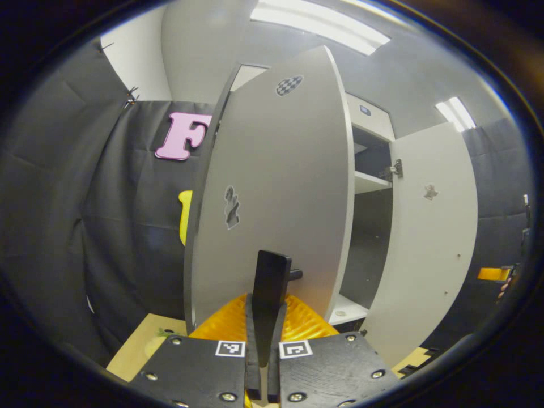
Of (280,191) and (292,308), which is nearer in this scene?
(292,308)

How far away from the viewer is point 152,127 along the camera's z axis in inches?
18.35

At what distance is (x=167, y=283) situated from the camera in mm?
450

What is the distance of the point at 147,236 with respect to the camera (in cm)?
44.5

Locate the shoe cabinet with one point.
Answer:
(370, 121)

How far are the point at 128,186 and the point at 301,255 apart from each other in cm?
57.8

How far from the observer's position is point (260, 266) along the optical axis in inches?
4.03

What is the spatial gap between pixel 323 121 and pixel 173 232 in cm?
51.7

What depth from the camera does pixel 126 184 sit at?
43.1 centimetres

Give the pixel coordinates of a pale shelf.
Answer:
(370, 182)

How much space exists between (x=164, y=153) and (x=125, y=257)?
0.399 meters

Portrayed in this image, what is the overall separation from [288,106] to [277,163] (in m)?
0.056

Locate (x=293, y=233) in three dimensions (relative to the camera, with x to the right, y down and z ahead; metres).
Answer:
(0.013, 0.020, 0.107)

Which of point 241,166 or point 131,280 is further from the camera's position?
point 131,280

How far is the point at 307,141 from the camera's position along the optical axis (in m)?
0.108

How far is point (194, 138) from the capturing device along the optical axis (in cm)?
49.8

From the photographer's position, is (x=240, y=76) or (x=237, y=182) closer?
(x=237, y=182)

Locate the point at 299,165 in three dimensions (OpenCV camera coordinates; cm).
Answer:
(1.7, -2.8, 11.0)

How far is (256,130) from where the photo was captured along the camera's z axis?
0.140 metres
